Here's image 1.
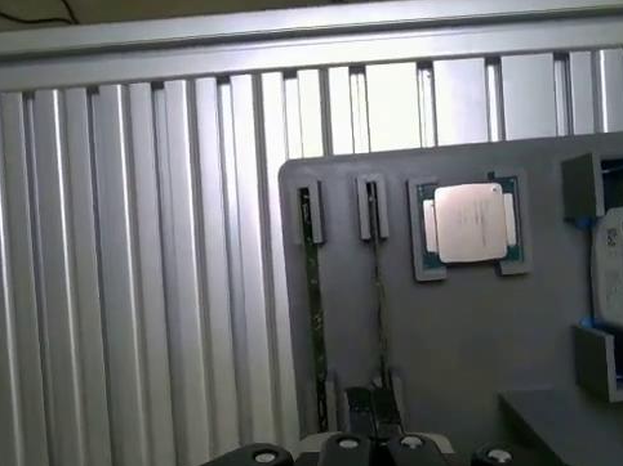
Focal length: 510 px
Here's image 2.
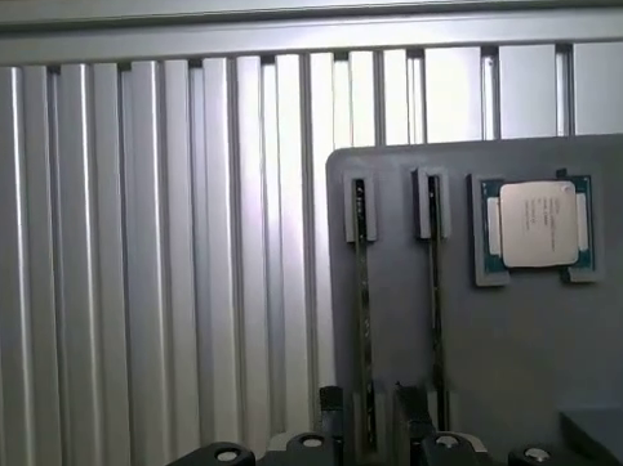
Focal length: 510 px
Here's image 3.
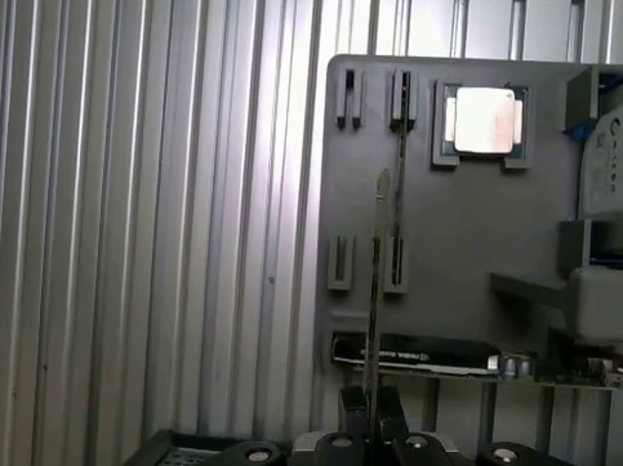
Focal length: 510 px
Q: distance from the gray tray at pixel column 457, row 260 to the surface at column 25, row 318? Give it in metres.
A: 0.306 meters
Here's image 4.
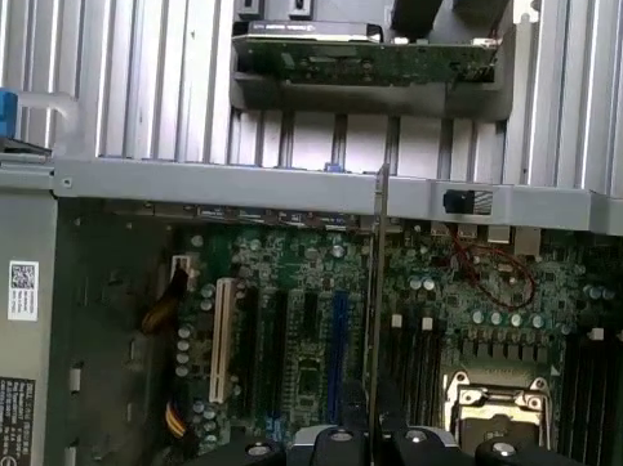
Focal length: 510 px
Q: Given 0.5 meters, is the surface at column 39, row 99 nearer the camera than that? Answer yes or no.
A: yes
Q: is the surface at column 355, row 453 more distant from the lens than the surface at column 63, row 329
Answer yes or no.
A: no
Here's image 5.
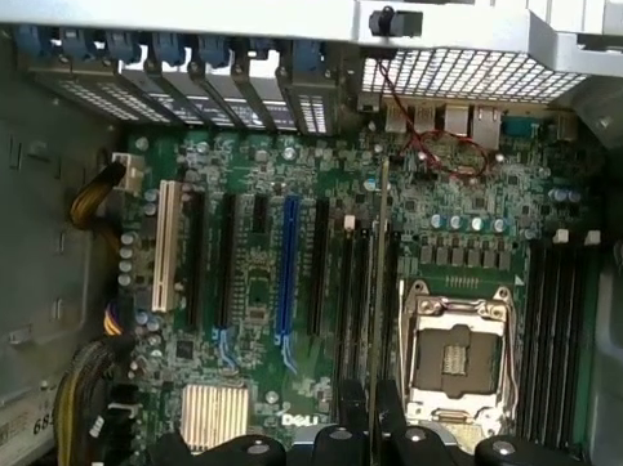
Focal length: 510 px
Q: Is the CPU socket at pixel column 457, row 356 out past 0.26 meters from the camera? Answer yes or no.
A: yes
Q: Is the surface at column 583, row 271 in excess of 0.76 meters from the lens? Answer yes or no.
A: no
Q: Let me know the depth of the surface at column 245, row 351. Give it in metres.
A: 0.342 meters
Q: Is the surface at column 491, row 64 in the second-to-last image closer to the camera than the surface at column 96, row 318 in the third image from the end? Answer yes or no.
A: yes
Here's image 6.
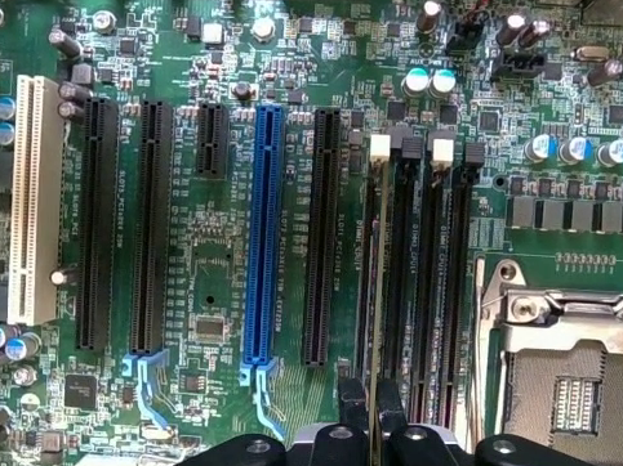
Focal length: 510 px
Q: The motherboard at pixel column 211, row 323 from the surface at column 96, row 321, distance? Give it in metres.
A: 0.040 meters
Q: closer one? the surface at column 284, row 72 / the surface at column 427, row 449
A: the surface at column 427, row 449
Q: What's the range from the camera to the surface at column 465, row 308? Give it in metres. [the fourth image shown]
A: 0.352 meters
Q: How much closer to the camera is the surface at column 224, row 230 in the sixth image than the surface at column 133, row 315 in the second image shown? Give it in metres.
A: 0.095 meters
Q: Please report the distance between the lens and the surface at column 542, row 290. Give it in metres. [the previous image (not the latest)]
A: 0.330 meters
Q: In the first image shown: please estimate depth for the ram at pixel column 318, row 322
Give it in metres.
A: 0.286 meters
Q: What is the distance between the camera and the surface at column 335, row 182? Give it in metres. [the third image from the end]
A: 0.209 meters
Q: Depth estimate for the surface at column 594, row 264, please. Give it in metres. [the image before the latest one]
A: 0.329 meters
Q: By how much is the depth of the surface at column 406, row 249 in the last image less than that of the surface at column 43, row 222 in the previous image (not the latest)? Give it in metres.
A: 0.092 meters
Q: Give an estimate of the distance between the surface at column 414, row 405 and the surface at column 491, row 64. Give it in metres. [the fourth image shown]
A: 0.231 meters
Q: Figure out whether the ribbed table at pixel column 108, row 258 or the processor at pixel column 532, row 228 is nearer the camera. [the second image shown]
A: the processor
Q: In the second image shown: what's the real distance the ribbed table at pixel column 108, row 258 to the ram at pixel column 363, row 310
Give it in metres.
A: 0.144 meters
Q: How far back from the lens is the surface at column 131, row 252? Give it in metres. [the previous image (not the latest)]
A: 0.340 meters
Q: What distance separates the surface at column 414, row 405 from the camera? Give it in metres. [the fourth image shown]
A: 0.348 meters
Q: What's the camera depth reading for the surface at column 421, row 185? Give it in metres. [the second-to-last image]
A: 0.337 meters
